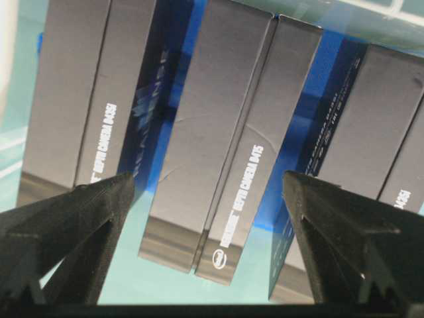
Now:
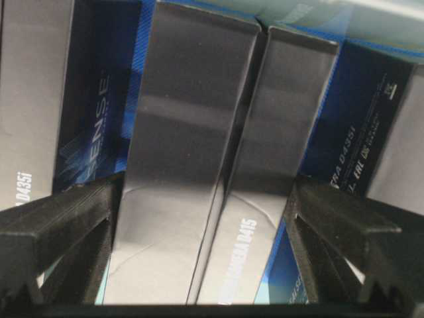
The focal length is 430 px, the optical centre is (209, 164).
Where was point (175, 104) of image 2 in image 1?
[215, 62]
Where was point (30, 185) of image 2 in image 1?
[115, 113]
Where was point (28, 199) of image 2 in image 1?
[111, 123]
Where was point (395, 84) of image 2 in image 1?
[359, 58]
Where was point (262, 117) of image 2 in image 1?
[271, 74]
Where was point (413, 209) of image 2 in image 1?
[368, 144]
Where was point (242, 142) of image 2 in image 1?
[257, 90]
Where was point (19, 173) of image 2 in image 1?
[108, 104]
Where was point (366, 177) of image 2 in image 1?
[339, 120]
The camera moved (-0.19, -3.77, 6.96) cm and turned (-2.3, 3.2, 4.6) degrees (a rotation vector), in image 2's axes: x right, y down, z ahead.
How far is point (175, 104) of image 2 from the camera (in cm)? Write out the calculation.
In image 1: (215, 62)
Lens distortion: small
Without the rotation = (215, 62) rotated by (2.3, -3.2, -4.6) degrees = (182, 44)
Parallax in y = 44 - 104 = -60 px
Pixels from centre = 44 - 164 = -120 px
Depth = (focal length * move down - pixels from centre * move ahead) / parallax = (430 * (-3.77) - (-120) * 6.96) / (-60) = (-1621.1 - (-835.2)) / (-60) = -785.9 / (-60) = 13.1 cm
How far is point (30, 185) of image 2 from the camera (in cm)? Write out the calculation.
In image 1: (115, 113)
Lens distortion: small
Without the rotation = (115, 113) rotated by (2.3, -3.2, -4.6) degrees = (84, 103)
Parallax in y = 103 - 185 = -82 px
Pixels from centre = 103 - 164 = -61 px
Depth = (focal length * move down - pixels from centre * move ahead) / parallax = (430 * (-3.77) - (-61) * 6.96) / (-82) = (-1621.1 - (-424.56)) / (-82) = -1196.54 / (-82) = 14.6 cm
